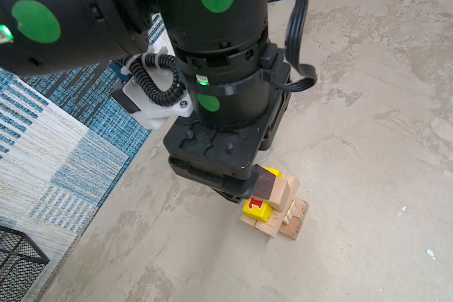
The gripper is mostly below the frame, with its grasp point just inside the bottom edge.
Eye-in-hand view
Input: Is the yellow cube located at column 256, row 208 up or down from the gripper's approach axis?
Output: Down
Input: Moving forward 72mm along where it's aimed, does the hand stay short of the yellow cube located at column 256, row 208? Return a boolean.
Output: True
